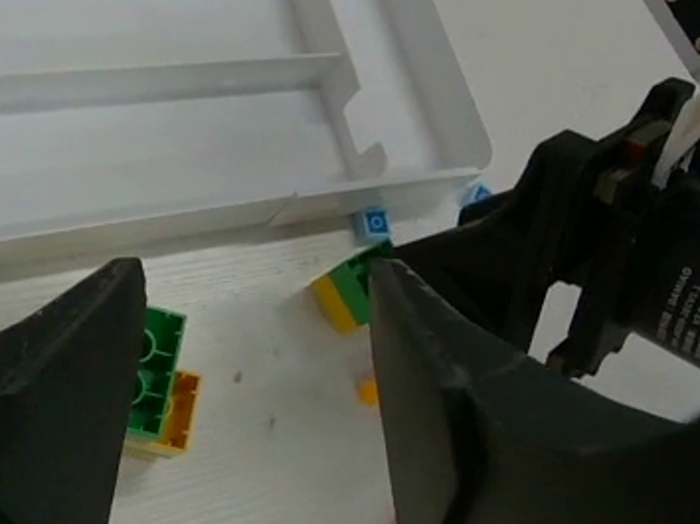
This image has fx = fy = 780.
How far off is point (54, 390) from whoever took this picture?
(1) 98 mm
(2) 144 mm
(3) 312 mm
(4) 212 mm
1
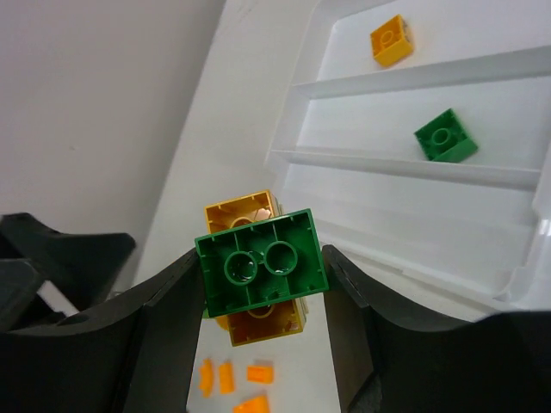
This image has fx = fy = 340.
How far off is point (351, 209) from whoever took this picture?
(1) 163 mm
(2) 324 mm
2
